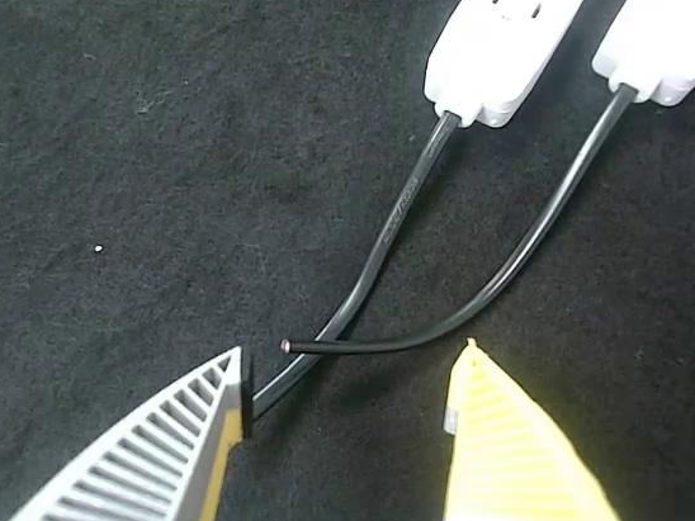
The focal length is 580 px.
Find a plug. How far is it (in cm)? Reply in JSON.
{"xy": [501, 34], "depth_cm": 16.3}
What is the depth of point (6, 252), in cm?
18.4
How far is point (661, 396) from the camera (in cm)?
14.7
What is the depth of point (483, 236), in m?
0.165
